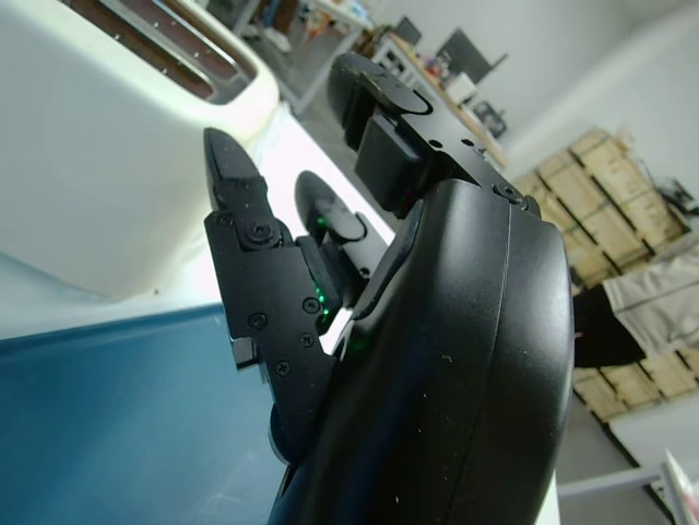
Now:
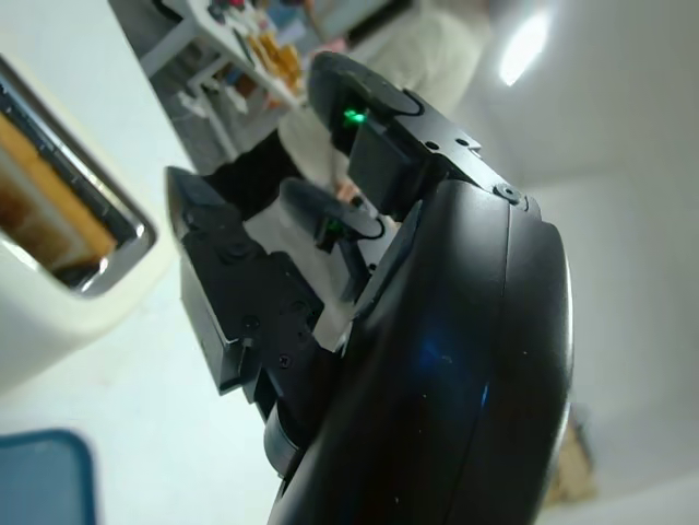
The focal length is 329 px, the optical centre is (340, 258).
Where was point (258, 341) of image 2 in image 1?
on the gripper
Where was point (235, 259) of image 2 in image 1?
on the gripper
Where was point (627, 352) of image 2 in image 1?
out of view
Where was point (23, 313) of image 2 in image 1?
[155, 119]
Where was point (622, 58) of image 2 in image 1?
out of view
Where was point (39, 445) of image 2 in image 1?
[210, 320]
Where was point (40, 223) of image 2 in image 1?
[144, 46]
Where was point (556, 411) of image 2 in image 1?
on the gripper
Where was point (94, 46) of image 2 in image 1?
out of view
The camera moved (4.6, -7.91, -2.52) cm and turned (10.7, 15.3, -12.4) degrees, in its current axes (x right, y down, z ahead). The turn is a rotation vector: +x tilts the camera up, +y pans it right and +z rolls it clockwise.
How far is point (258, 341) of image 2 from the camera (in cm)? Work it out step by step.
In image 1: it moves with the camera, so can't triangulate
Estimated depth ≈ 6.9 cm
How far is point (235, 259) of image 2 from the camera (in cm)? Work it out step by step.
In image 1: it moves with the camera, so can't triangulate
Estimated depth ≈ 7.9 cm
